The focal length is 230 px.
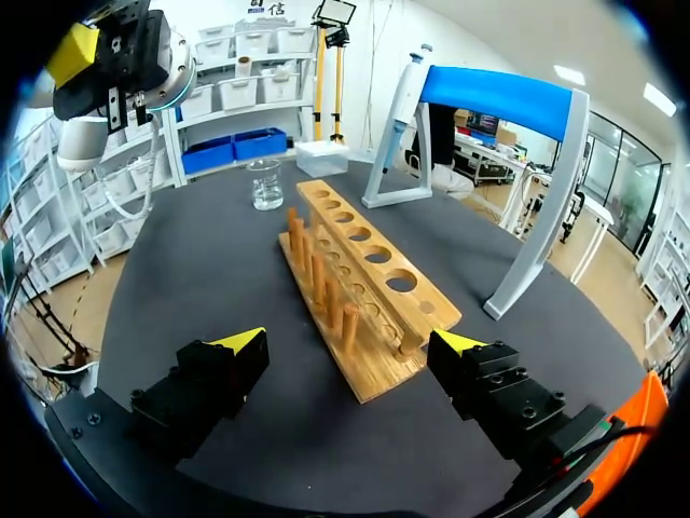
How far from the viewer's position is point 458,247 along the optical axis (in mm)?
323

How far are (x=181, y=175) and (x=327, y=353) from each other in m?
1.844

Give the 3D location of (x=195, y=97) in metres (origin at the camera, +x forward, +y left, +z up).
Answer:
(1.077, 1.117, 1.120)

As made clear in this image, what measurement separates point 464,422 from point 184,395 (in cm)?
19.6

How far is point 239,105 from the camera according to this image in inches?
49.03

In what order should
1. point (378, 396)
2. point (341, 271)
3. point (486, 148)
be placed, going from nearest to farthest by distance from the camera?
point (378, 396)
point (341, 271)
point (486, 148)

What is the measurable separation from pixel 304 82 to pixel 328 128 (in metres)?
0.615

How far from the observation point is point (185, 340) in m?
0.181

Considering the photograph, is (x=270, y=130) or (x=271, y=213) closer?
(x=271, y=213)

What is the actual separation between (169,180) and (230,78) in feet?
3.412

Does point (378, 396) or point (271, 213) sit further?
point (271, 213)

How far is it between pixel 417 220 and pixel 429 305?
0.901 feet

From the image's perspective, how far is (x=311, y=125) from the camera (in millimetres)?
2014

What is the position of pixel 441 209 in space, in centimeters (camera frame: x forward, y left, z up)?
(42.1, -18.2, 8.3)

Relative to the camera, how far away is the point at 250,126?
6.017ft

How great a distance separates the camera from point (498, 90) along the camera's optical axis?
174 mm

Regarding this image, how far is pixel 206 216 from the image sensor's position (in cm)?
38.5

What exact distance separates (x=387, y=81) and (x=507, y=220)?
2.036 meters

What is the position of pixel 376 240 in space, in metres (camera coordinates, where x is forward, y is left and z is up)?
(0.184, -0.022, 0.010)

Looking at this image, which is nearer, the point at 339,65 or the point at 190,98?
the point at 190,98

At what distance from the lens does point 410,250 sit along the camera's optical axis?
0.314 metres

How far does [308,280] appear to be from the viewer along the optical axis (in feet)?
0.790

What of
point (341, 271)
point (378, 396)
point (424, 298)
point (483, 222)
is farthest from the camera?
point (483, 222)
